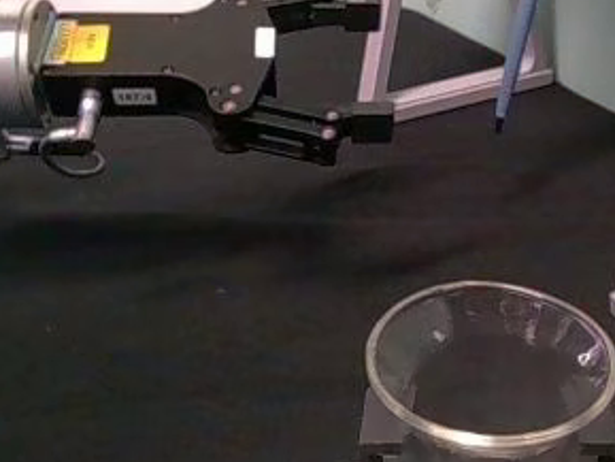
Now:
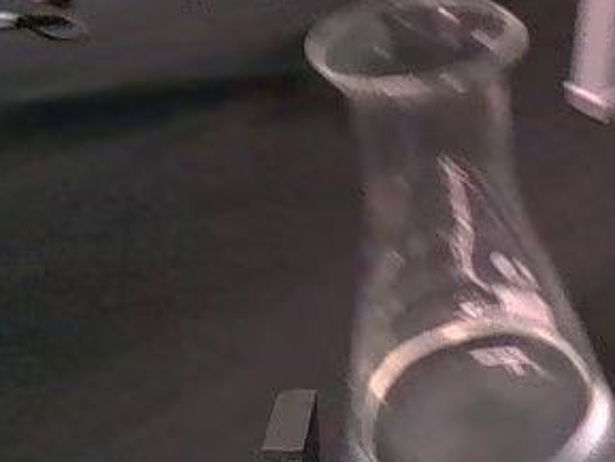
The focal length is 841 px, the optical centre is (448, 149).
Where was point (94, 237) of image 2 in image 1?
[83, 398]
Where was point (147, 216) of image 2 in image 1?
[144, 380]
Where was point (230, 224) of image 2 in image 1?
[231, 406]
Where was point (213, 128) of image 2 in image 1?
[229, 281]
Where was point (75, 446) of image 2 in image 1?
out of view
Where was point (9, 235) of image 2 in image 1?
out of view
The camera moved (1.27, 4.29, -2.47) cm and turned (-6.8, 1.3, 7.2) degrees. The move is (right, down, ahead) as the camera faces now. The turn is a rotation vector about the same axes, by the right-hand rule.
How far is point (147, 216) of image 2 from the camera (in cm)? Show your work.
Same point in image 1: (144, 380)
Lens distortion: small
Without the rotation = (144, 380) rotated by (6.8, -1.3, -7.2) degrees = (156, 314)
Disparity in y = 314 − 216 = 98 px
Pixels from centre = 314 − 149 = 165 px
Depth = (focal length × move down − pixels from centre × move ahead) ÷ disparity = (841 × 4.29 − 165 × (-2.47)) ÷ 98 = (3607.89 − (-407.55)) ÷ 98 = 4015.44 ÷ 98 = 41.0 cm
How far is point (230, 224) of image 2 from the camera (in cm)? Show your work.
Same point in image 1: (231, 406)
Lens distortion: small
Without the rotation = (231, 406) rotated by (6.8, -1.3, -7.2) degrees = (244, 327)
Disparity in y = 327 − 224 = 103 px
Pixels from centre = 327 − 149 = 178 px
Depth = (focal length × move down − pixels from centre × move ahead) ÷ disparity = (841 × 4.29 − 178 × (-2.47)) ÷ 103 = (3607.89 − (-439.66)) ÷ 103 = 4047.55 ÷ 103 = 39.3 cm
